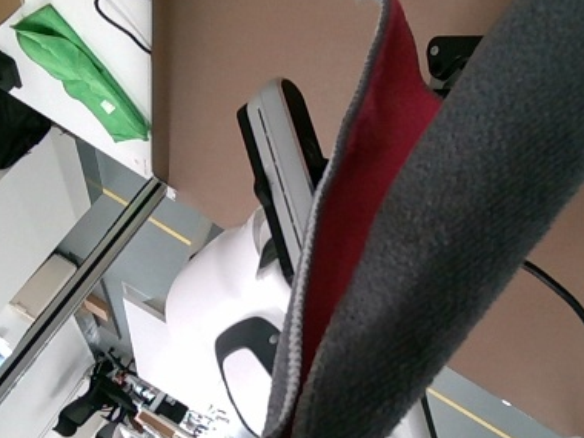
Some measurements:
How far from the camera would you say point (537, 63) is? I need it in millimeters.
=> Looks like 187 millimeters.
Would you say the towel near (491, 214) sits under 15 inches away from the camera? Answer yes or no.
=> yes
